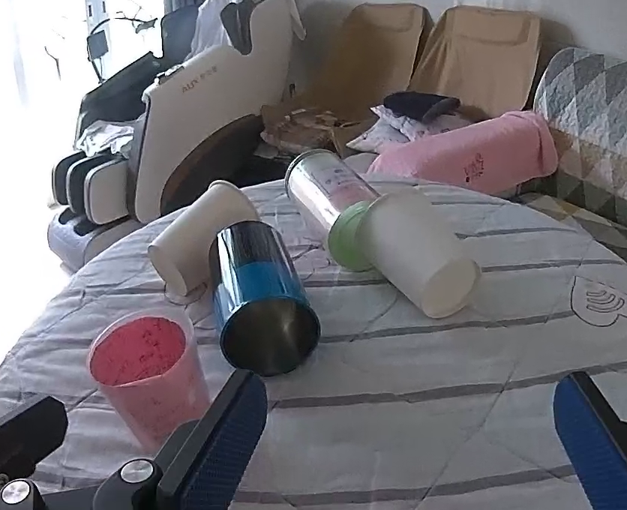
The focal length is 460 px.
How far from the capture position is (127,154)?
164.1 centimetres

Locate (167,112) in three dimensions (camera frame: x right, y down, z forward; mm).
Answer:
(-557, -517, 1601)

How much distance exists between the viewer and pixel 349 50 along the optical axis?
2.002 m

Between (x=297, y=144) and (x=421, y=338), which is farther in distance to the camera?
(x=297, y=144)

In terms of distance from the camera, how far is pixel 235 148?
1.942m

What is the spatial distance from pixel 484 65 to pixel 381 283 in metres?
1.399

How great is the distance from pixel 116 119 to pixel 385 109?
1.258 meters

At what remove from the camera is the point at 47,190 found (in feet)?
7.537

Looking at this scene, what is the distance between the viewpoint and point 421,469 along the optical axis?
223 mm

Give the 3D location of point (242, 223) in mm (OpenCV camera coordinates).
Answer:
(-55, -24, 356)

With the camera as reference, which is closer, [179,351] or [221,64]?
[179,351]

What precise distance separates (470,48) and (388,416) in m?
1.594

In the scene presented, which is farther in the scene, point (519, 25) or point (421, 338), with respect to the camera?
point (519, 25)

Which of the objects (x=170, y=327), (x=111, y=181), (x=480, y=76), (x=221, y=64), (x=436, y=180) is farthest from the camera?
(x=221, y=64)

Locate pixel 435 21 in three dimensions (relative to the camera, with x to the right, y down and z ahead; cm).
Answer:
(46.6, -97.6, 169.9)

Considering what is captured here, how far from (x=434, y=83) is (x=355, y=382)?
162.1 centimetres

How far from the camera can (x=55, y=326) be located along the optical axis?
0.364 m

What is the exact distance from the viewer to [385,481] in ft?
0.723

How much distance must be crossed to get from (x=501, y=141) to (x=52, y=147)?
7.662 feet

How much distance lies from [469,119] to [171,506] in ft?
5.450

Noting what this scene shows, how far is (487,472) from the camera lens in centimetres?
21.4

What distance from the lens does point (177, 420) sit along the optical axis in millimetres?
234

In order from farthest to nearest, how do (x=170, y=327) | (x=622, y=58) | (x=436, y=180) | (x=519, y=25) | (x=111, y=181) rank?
(x=111, y=181), (x=519, y=25), (x=622, y=58), (x=436, y=180), (x=170, y=327)
